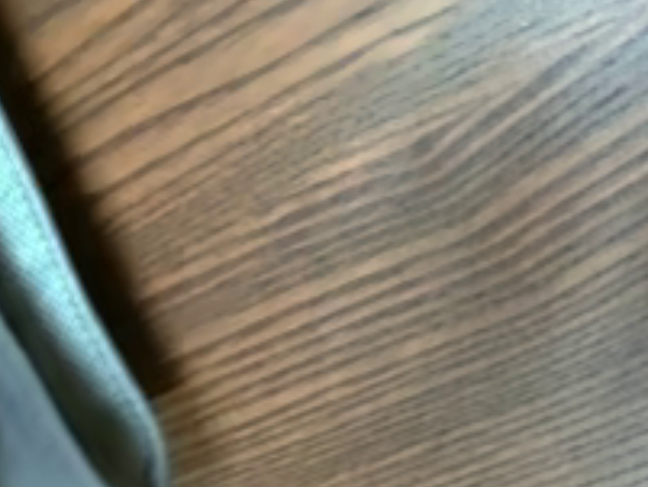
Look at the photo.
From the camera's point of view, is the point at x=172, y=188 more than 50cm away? No
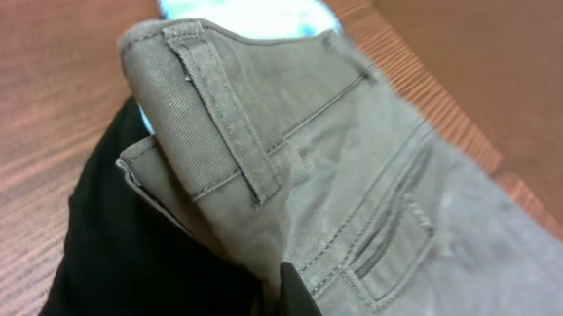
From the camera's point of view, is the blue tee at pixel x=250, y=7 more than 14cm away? Yes
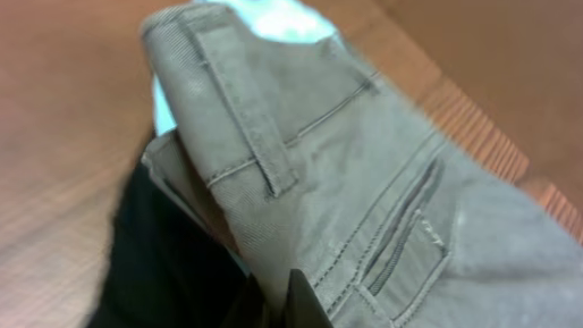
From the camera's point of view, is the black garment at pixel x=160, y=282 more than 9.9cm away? Yes
